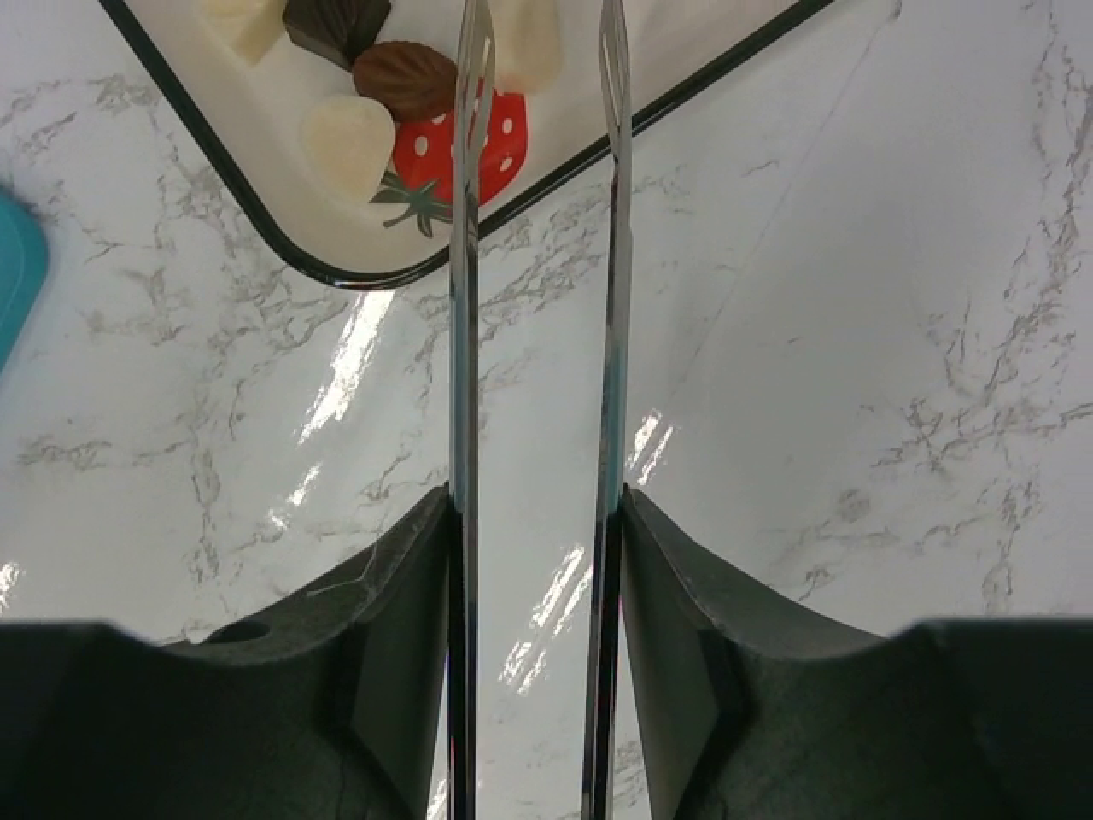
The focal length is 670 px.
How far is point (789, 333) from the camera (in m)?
0.24
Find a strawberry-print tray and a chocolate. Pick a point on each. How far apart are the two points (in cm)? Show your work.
Strawberry-print tray: at (245, 111), depth ≈ 23.2 cm
Chocolate: at (335, 29), depth ≈ 21.5 cm
Offset in the image plane ≈ 4.2 cm
Depth offset = 23.2 - 21.5 = 1.7 cm
Straight-line distance = sqrt(offset in the image plane^2 + depth offset^2) = sqrt(4.2^2 + 1.7^2) = 4.5 cm
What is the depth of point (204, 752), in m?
0.05
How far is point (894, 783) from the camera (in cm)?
3.8
